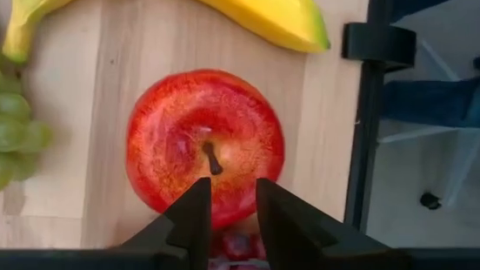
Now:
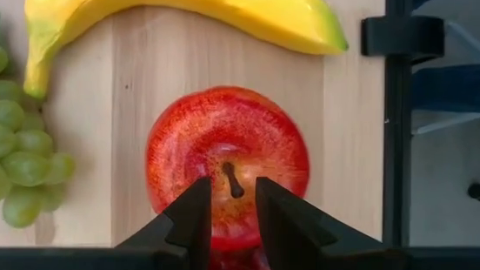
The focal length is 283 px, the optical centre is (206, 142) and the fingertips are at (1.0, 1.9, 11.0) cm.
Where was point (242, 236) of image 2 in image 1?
[215, 213]
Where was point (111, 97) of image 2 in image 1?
[95, 70]
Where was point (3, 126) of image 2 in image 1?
out of view
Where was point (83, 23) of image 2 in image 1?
out of view
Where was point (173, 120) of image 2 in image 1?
[159, 96]
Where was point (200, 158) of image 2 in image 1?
[182, 135]
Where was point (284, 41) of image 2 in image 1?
[271, 34]
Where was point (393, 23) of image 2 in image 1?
[372, 30]
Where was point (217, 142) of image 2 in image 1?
[201, 121]
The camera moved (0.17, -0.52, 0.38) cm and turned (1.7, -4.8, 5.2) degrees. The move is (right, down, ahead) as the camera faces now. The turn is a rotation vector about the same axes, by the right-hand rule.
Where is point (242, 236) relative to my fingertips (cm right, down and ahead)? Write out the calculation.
In image 1: (215, 213)
Lens distortion: small
Corrected for the turn = (215, 213) rotated by (-1.7, 4.8, -5.2) degrees = (246, 220)
Shift in y = 220 - 236 = -16 px
Pixels from centre = 220 - 142 = 78 px
Depth = (focal length * move down - pixels from centre * move ahead) / shift = (283 * (-0.52) - 78 * 0.38) / (-16) = (-147.16 - 29.64) / (-16) = -176.8 / (-16) = 11.1 cm
Right of the camera = (x - centre x) * depth / focal length = (242 - 206) * 11.1 / 283 = 1.4 cm
Down from the camera = (y - centre y) * depth / focal length = (236 - 142) * 11.1 / 283 = 3.7 cm
Offset = (right, down, depth) - fingertips = (1.4, 3.7, 11.1) - (1.0, 1.9, 11.0) = (0.4, 1.8, 0.1) cm
Would closing now pinch that exact spot? maybe
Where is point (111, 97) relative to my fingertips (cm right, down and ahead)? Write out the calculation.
In image 1: (95, 70)
Lens distortion: small
Corrected for the turn = (95, 70) rotated by (-1.7, 4.8, -5.2) degrees = (117, 90)
Shift in y = 90 - 97 = -7 px, too small to triangulate
Depth: about 17.9 cm
Right of the camera = (x - centre x) * depth / focal length = (111 - 206) * 17.9 / 283 = -6.0 cm
Down from the camera = (y - centre y) * depth / focal length = (97 - 142) * 17.9 / 283 = -2.8 cm
Offset = (right, down, depth) - fingertips = (-6.0, -2.8, 17.9) - (1.0, 1.9, 11.0) = (-7.0, -4.7, 6.9) cm
Would closing now pinch that exact spot? no
